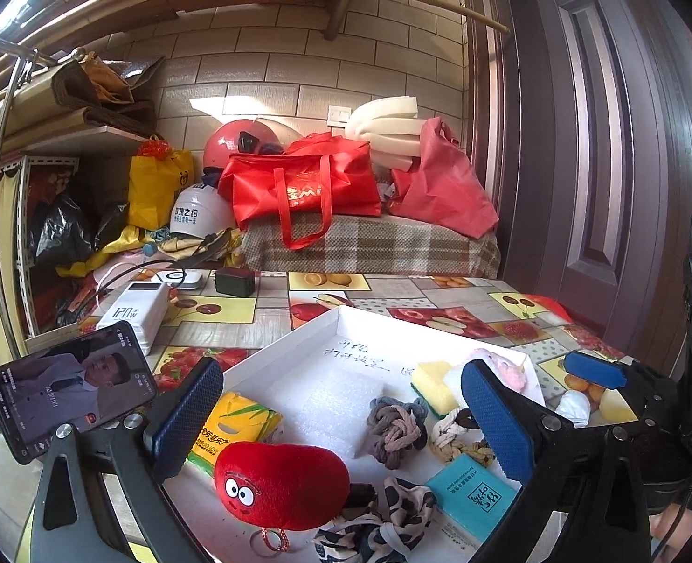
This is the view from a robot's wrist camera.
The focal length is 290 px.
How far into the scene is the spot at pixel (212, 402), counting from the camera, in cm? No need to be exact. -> Approximately 9 cm.
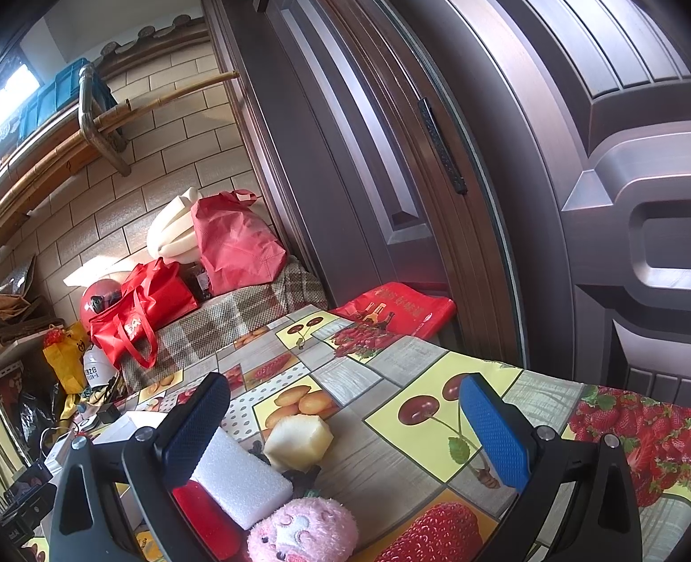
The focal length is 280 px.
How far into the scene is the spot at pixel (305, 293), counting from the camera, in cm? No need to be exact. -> Approximately 83 cm.
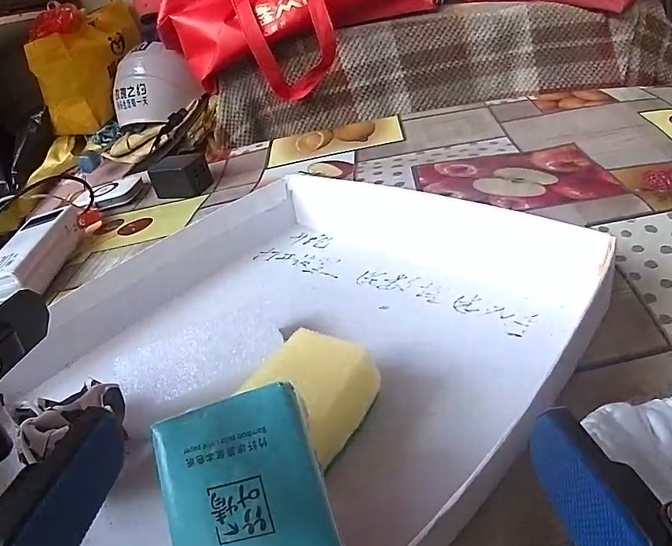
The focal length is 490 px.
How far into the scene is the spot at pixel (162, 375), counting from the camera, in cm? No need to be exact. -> Approximately 25 cm.
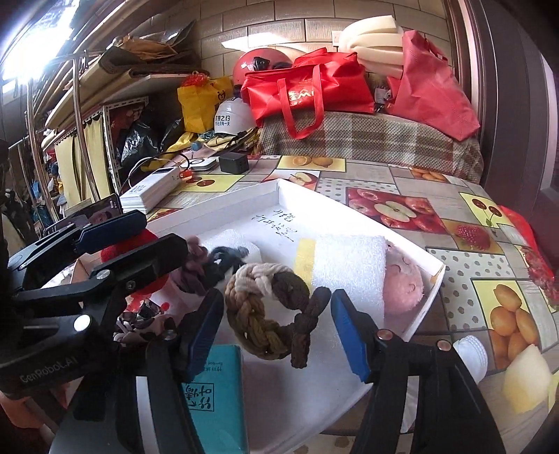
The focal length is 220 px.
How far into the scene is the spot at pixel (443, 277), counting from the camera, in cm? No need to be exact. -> Approximately 18 cm.
